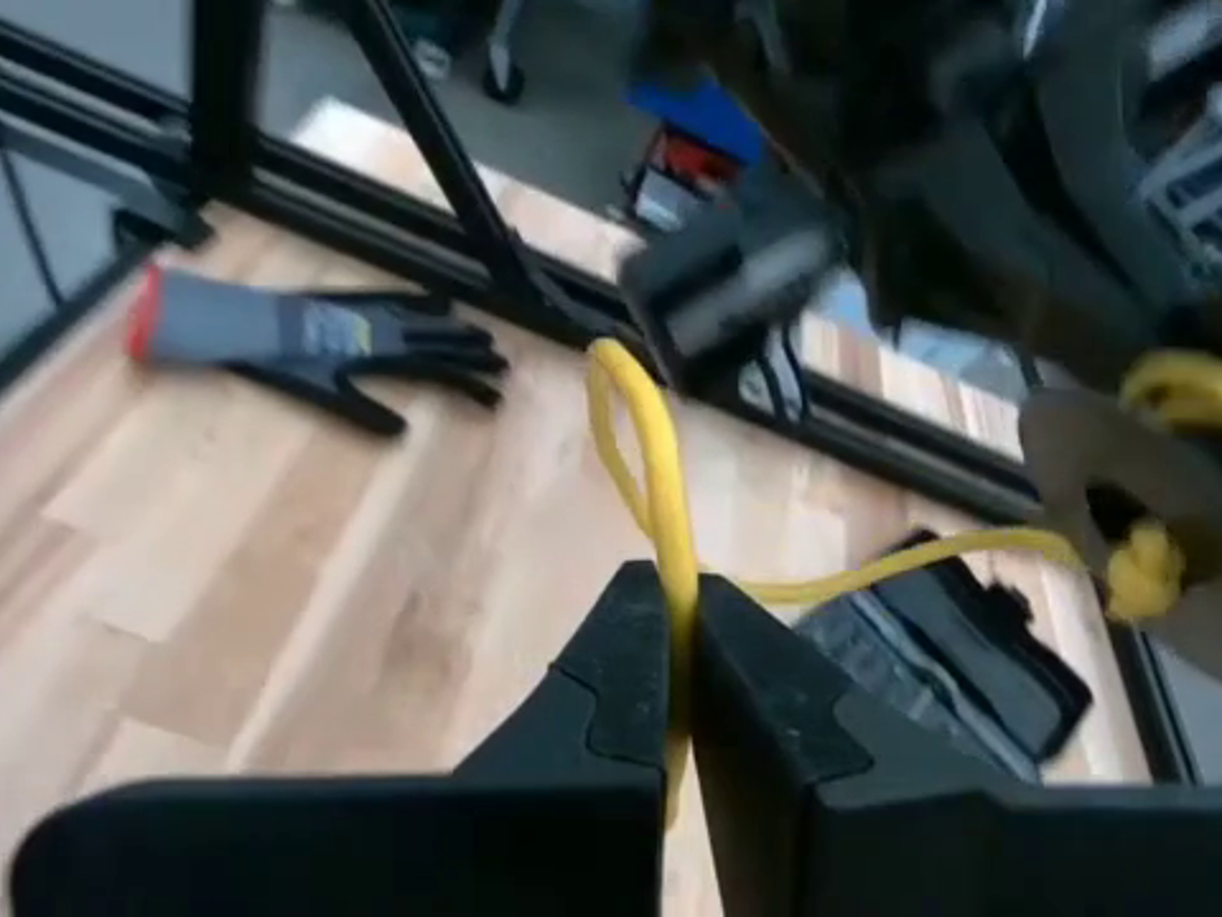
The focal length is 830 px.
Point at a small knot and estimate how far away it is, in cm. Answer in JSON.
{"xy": [1146, 561], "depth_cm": 14.3}
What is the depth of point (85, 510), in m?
0.396
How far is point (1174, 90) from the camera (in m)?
0.221
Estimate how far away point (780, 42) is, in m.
0.216
